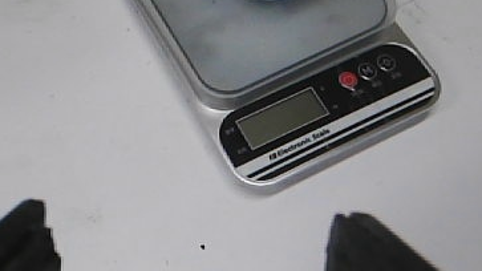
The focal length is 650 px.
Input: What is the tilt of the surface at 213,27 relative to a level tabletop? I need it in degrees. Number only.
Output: 2
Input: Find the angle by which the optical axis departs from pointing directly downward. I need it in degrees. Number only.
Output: 26
